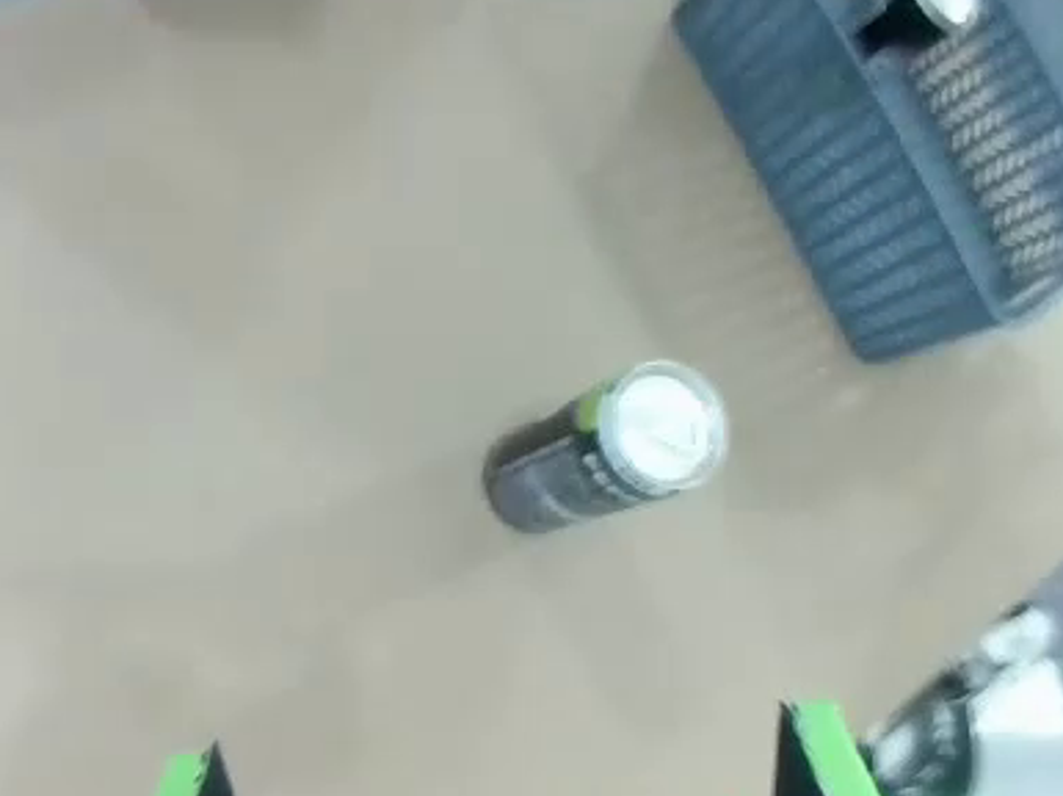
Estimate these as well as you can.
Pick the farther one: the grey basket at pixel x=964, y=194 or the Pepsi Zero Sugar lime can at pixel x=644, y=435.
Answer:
The grey basket is the more distant one.
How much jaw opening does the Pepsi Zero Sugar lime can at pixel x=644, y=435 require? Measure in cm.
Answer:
Best guess: 5.1 centimeters.
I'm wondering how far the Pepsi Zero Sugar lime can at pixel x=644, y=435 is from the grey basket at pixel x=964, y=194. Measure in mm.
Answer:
Around 467 millimeters.
